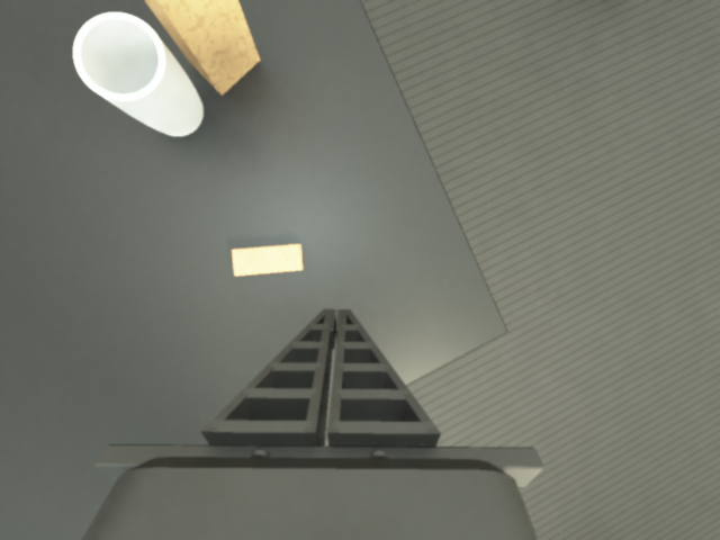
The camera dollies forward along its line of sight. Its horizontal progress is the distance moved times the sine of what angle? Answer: 6°
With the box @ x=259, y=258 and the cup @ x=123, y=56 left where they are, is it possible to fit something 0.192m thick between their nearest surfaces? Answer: no
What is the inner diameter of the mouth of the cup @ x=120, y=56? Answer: 0.041m
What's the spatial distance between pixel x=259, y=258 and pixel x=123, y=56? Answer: 0.149m
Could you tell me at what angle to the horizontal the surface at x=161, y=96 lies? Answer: 89°
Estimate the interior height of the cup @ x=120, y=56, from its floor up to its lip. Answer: 0.049m
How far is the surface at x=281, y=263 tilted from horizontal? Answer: 0°
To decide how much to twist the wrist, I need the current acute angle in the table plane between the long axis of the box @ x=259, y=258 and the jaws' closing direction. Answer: 6°
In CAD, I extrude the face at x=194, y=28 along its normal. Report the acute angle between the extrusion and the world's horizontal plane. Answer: 0°
